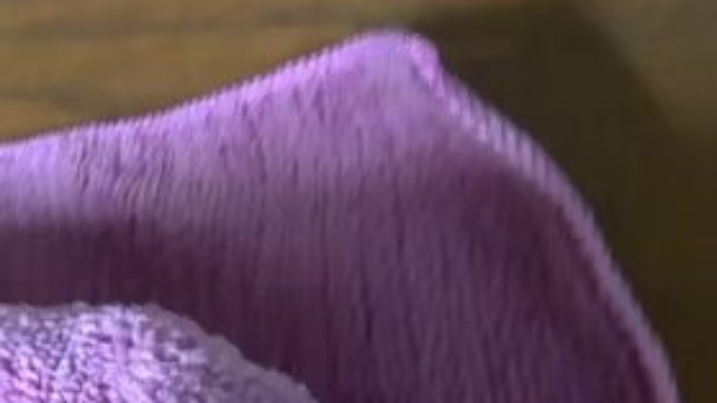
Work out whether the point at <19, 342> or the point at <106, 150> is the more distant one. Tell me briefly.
Probably the point at <106, 150>.
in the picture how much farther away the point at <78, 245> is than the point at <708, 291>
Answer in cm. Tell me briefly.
It's 4.5 cm farther away.
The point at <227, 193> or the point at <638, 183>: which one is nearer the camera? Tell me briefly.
I'd say the point at <638, 183>.
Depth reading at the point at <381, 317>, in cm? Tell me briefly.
Roughly 15.7 cm from the viewpoint.
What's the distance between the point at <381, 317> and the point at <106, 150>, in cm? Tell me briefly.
Approximately 7.9 cm.
